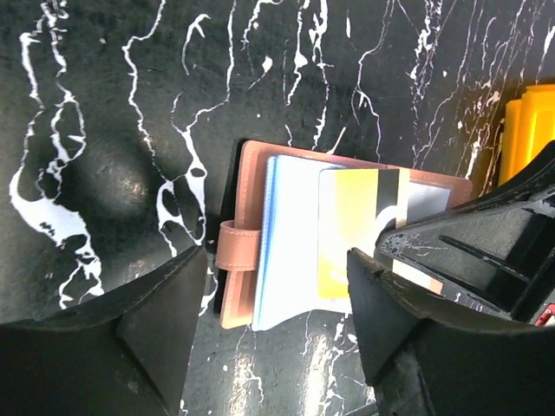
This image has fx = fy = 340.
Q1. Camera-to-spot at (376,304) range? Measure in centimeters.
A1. 10.4 centimetres

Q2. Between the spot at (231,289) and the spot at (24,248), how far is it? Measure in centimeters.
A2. 9.4 centimetres

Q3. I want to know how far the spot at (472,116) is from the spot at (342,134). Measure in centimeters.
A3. 14.9 centimetres

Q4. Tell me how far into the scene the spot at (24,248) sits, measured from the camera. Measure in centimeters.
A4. 13.4 centimetres

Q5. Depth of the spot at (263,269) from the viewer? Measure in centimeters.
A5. 17.8 centimetres

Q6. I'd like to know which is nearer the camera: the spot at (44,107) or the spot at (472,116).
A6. the spot at (44,107)

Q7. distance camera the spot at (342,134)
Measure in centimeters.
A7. 21.1 centimetres

